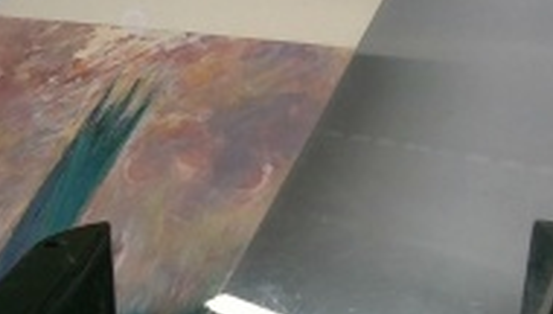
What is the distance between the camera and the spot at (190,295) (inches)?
Approximately 3.7 inches.
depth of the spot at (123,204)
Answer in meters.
Approximately 0.114 meters.
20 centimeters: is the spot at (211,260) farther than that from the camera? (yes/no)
No.
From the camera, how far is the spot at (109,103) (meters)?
Approximately 0.143 meters.
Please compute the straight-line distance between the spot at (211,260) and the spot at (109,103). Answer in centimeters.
Approximately 5.4 centimeters.
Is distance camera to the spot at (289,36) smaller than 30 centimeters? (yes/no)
Yes.
